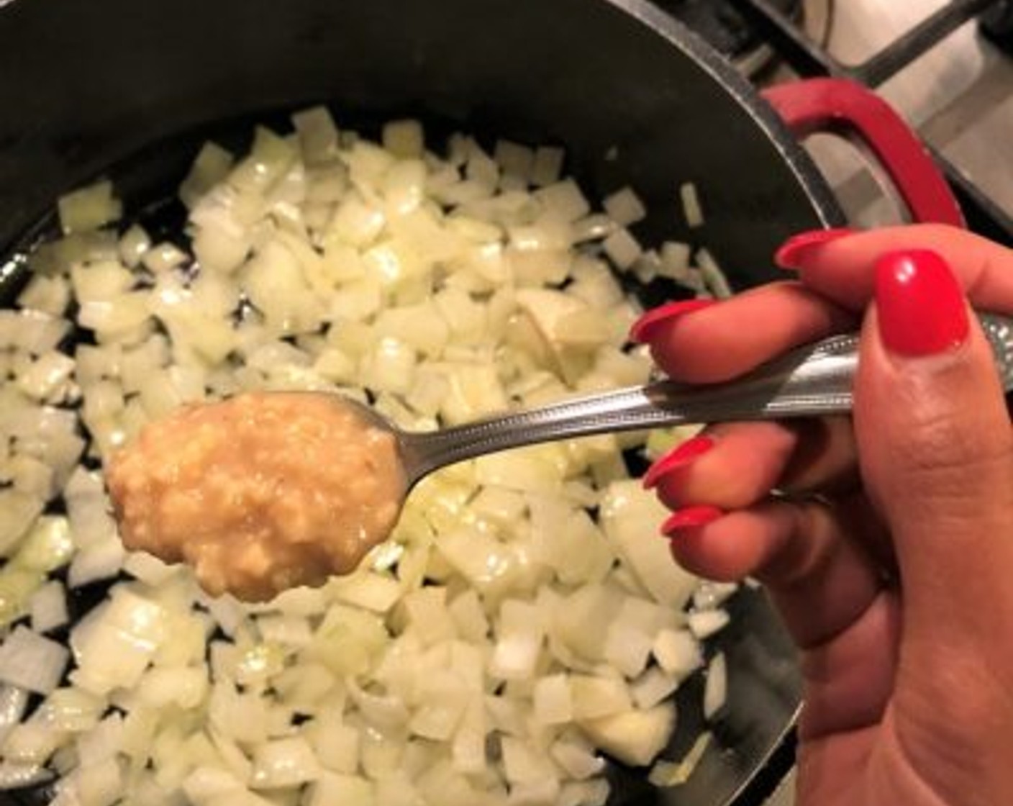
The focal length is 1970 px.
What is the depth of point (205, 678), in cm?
46.5
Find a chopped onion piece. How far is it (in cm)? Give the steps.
Pixel: (715, 686)
Edges: (710, 718), (720, 652)
Size in pixels = √((720 - 710)² + (718 - 652)²) = 67 px
Actual size ≈ 1.6 cm
Depth = focal length · actual size / size in pixels = 1970 · 1.6 / 67 = 47.0 cm
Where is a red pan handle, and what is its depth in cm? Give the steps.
Pixel: (874, 133)
Edges: (789, 82), (963, 220)
Size in pixels = √((963 - 789)² + (220 - 82)²) = 222 px
Actual size ≈ 5.2 cm
Depth = focal length · actual size / size in pixels = 1970 · 5.2 / 222 = 46.1 cm
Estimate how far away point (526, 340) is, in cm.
49.9
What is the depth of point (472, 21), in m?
0.498
